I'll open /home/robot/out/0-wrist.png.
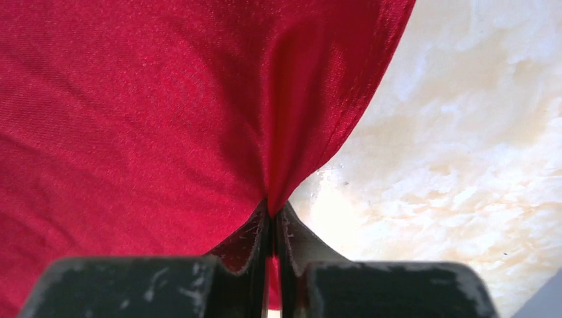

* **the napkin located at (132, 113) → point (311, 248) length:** 8.5 centimetres
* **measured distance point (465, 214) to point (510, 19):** 10.8 centimetres
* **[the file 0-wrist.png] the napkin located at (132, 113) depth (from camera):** 11.1 centimetres
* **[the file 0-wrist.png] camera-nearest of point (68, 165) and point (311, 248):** point (311, 248)
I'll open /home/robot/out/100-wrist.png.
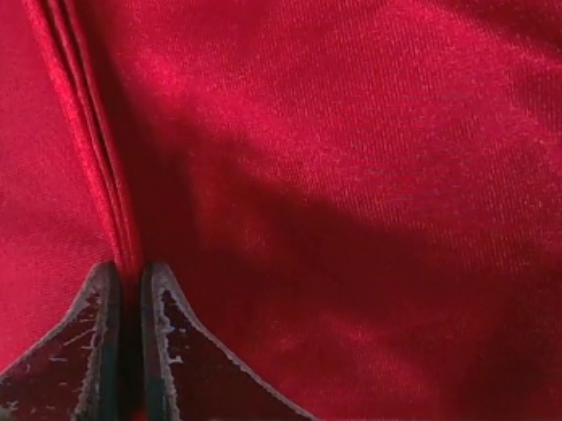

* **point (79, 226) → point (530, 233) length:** 9.0 centimetres
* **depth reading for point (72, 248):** 15.4 centimetres
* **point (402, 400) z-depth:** 13.6 centimetres
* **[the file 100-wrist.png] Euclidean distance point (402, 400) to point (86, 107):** 8.5 centimetres
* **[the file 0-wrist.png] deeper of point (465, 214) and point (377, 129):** point (465, 214)
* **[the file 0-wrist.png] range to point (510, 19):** 9.7 centimetres
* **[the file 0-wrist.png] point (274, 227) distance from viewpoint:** 11.5 centimetres
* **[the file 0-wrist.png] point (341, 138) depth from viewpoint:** 12.4 centimetres
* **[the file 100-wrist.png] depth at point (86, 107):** 14.3 centimetres
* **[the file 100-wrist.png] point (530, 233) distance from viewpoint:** 11.9 centimetres
